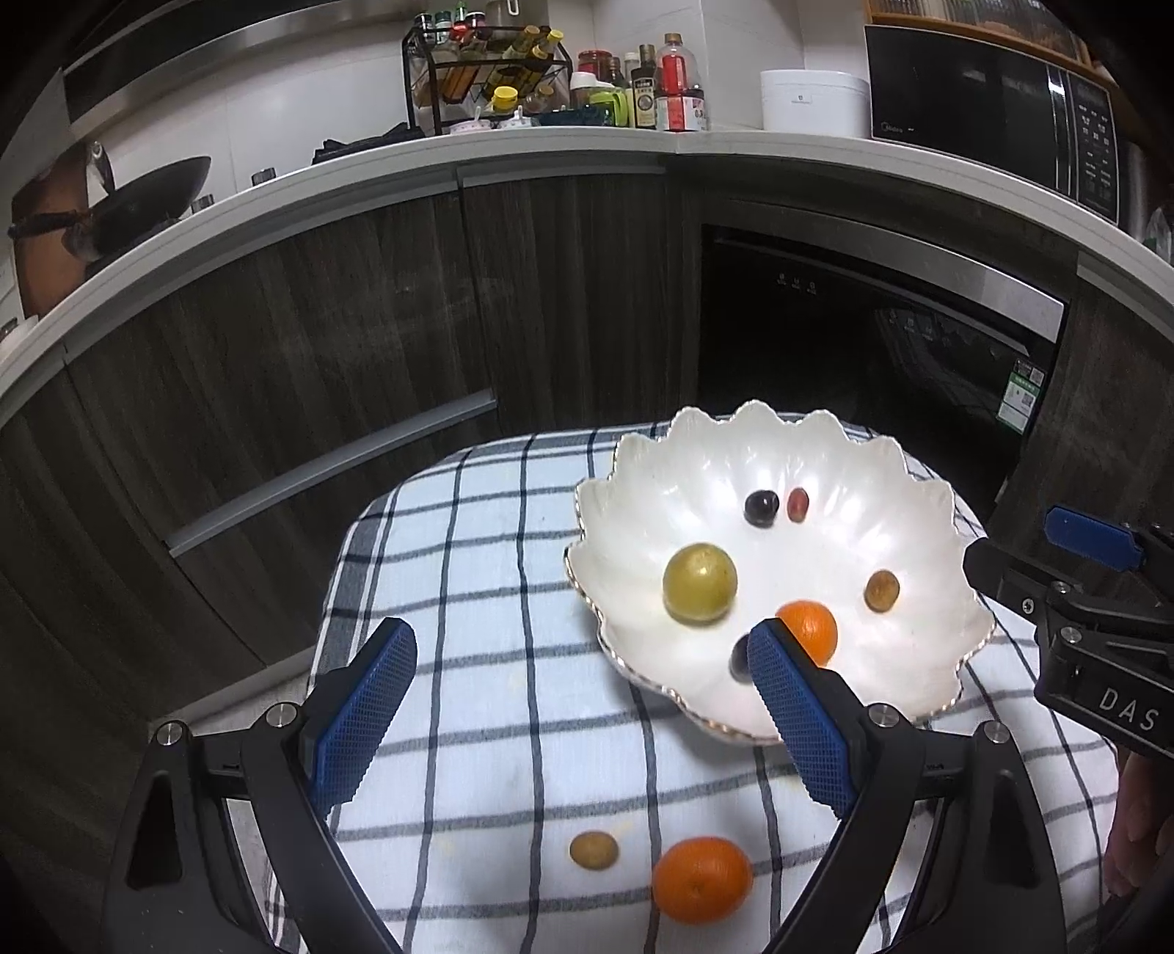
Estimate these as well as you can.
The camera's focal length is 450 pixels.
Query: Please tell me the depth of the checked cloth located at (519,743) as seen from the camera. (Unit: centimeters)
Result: 22.9
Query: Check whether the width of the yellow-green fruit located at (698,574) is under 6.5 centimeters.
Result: yes
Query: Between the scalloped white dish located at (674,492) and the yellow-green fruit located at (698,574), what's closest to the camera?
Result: yellow-green fruit
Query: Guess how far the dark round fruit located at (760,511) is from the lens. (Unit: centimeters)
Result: 33.1
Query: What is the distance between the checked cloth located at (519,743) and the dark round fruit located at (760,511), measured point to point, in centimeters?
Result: 23.9
